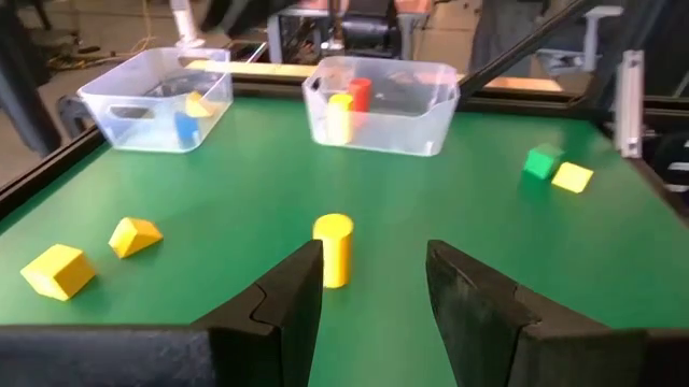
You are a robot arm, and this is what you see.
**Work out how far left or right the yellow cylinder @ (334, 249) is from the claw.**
2.0cm left

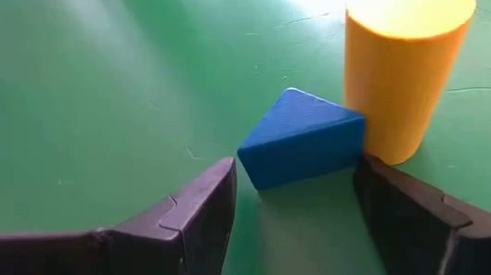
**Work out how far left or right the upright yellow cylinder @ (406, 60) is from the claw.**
2.1cm right

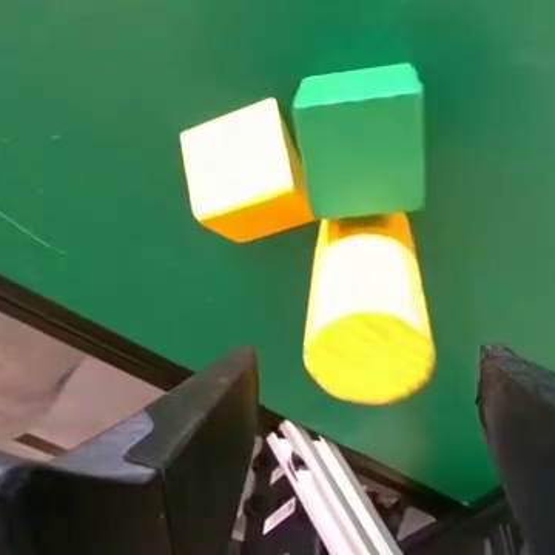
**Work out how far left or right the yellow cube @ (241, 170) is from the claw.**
3.5cm left

